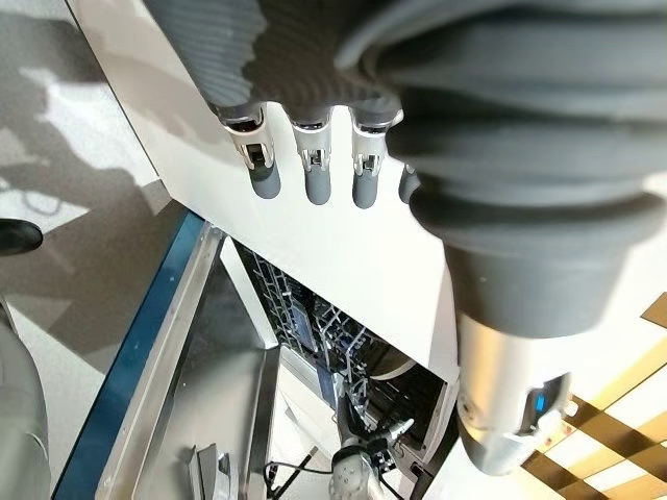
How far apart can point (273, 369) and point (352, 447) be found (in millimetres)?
376

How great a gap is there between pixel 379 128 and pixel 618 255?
0.305 feet

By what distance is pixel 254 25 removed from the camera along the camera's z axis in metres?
0.067

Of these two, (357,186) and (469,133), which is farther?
(357,186)

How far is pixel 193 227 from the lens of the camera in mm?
566

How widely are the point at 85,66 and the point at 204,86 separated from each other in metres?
0.636

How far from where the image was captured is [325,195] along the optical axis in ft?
0.609

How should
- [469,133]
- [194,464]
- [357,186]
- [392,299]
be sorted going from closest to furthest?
[469,133], [357,186], [392,299], [194,464]

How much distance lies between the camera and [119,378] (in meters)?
0.385

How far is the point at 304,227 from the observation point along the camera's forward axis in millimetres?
350

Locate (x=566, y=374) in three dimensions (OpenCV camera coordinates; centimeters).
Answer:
(5.9, 2.7, 8.5)

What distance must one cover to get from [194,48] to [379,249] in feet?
0.722

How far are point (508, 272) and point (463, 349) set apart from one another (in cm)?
3.8

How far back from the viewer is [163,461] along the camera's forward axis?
405 mm

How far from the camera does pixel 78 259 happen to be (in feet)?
2.106

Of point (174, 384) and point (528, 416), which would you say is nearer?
point (528, 416)

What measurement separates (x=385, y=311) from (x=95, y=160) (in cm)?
59.7

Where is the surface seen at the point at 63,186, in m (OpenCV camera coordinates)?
(-0.488, -0.146, 0.573)

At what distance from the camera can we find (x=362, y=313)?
1.240 ft

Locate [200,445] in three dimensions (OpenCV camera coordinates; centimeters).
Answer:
(-21.5, 27.3, 50.5)

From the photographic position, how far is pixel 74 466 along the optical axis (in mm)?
319

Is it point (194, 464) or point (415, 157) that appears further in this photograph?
point (194, 464)

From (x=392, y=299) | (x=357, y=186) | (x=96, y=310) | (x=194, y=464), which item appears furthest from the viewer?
(x=96, y=310)
